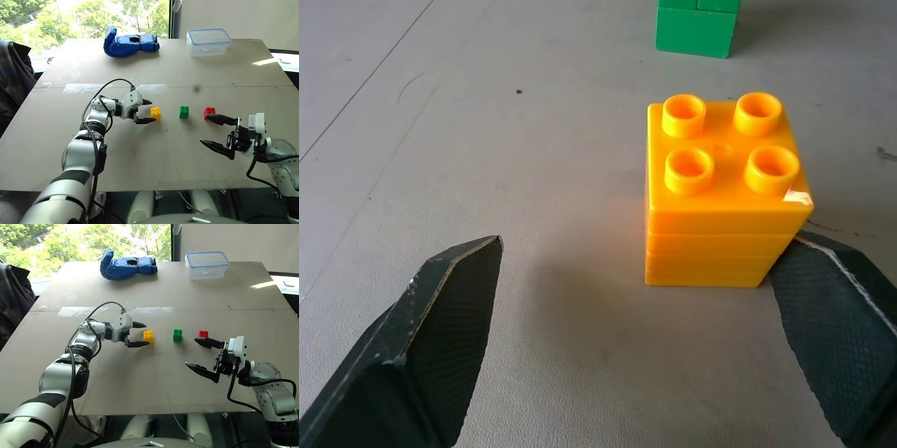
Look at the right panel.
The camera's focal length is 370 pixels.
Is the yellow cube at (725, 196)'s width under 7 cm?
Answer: Yes
